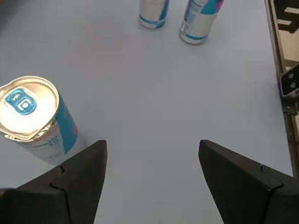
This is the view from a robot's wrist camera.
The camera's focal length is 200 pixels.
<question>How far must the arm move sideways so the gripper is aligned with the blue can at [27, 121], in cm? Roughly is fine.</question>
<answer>Left 9 centimetres</answer>
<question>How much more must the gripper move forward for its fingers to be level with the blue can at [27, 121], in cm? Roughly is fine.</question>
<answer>Approx. 3 centimetres</answer>
